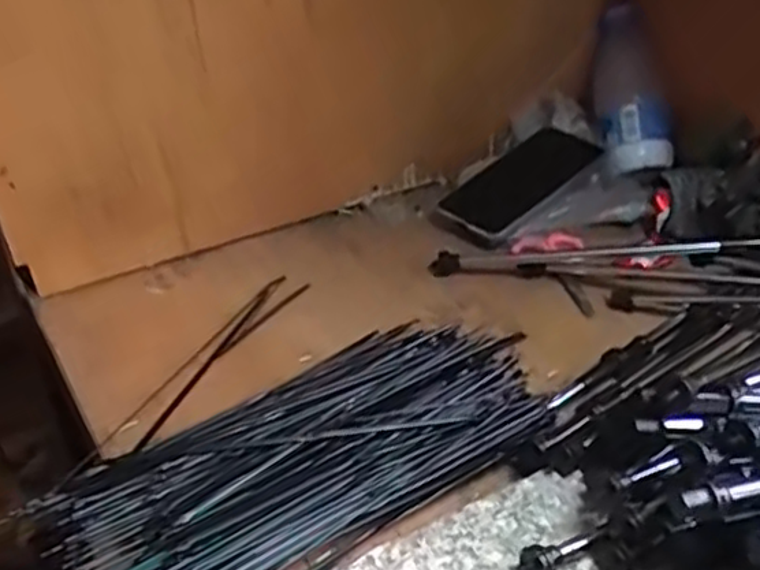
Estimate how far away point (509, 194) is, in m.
0.741
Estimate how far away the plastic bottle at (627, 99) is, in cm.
77.1
